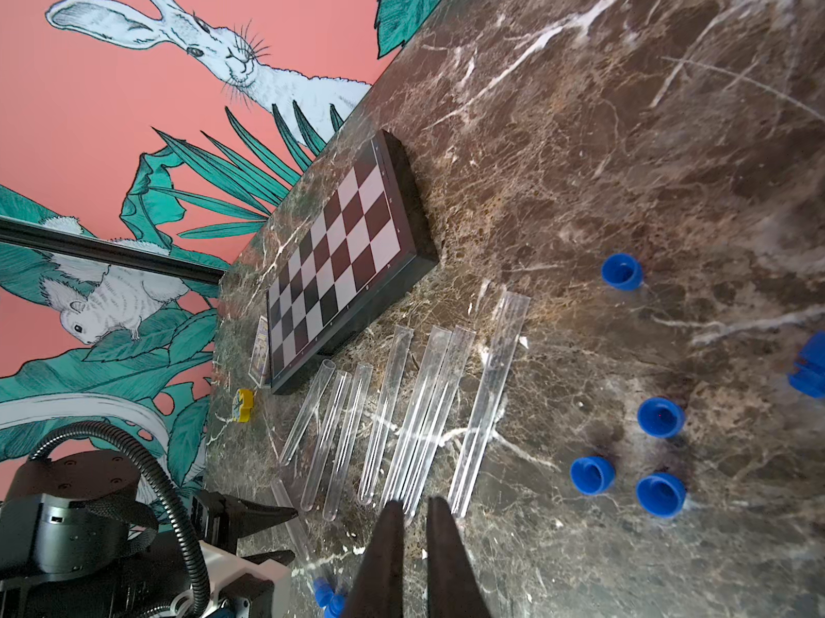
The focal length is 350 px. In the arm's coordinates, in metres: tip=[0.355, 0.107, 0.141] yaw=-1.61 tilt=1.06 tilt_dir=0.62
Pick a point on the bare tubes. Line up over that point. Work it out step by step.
Bare tubes: at (415, 417)
Where the gripper would land: (582, 480)
Error right in the picture: about -0.135 m
Error up in the picture: about 0.031 m
Picture right, in the arm's axes = (cos(yaw), sin(yaw)) = (cos(-1.61), sin(-1.61)) = (-0.039, -0.999)
Picture up, in the arm's axes = (-sin(yaw), cos(yaw)) = (0.999, -0.039)
Move = error right * picture right + error up * picture up = -0.135 * (-0.039, -0.999) + 0.031 * (0.999, -0.039) = (0.036, 0.134) m
Goal = tip + move = (0.355, 0.107) + (0.036, 0.134) = (0.391, 0.241) m
Distance to move = sqrt(0.036^2 + 0.134^2) = 0.139 m
Already lined up (within 0.02 m)? 0.139 >= 0.02, so no
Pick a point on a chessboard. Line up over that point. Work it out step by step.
Chessboard: at (337, 252)
Where the gripper would land: (582, 480)
Error right in the picture: about -0.212 m
Error up in the picture: about 0.185 m
Picture right, in the arm's axes = (cos(yaw), sin(yaw)) = (cos(-1.61), sin(-1.61)) = (-0.039, -0.999)
Picture up, in the arm's axes = (-sin(yaw), cos(yaw)) = (0.999, -0.039)
Move = error right * picture right + error up * picture up = -0.212 * (-0.039, -0.999) + 0.185 * (0.999, -0.039) = (0.193, 0.205) m
Goal = tip + move = (0.355, 0.107) + (0.193, 0.205) = (0.548, 0.312) m
Distance to move = sqrt(0.193^2 + 0.205^2) = 0.282 m
Already lined up (within 0.02 m)? 0.282 >= 0.02, so no
